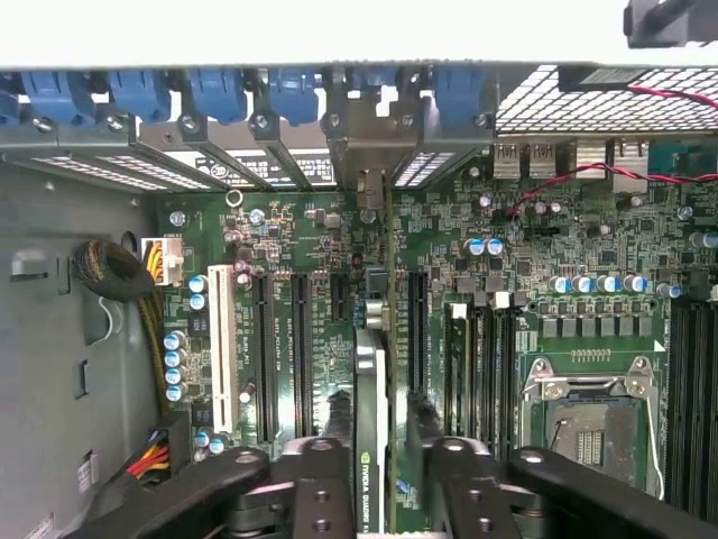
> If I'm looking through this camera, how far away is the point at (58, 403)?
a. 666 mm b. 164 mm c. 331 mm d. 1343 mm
b
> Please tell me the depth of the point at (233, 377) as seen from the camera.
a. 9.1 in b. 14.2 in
a
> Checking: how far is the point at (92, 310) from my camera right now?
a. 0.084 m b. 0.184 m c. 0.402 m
b
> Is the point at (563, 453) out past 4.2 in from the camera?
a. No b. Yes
b
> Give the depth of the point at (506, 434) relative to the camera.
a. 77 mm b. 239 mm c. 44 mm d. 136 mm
b
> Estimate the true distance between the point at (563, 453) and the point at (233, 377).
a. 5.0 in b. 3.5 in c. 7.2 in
c
